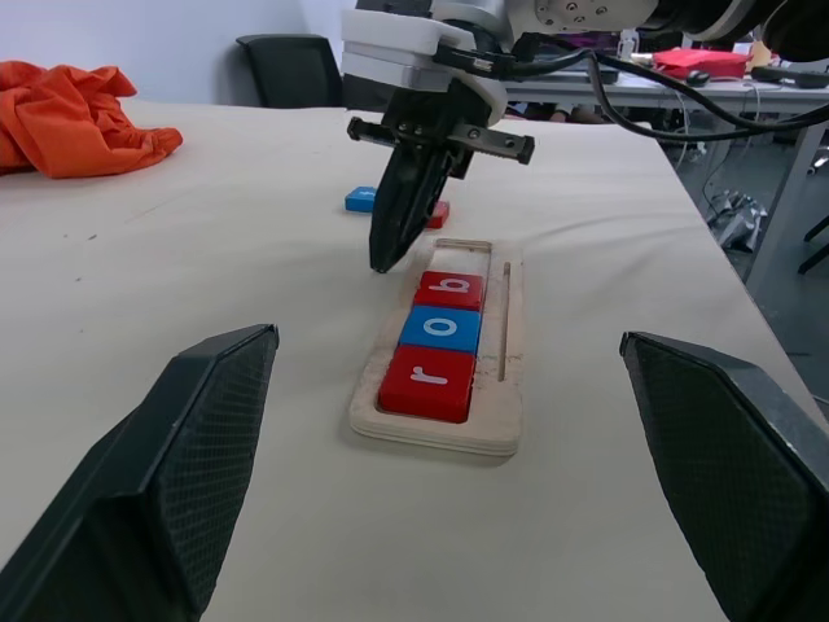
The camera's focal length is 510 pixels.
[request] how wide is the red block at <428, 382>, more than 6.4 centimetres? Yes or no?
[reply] No
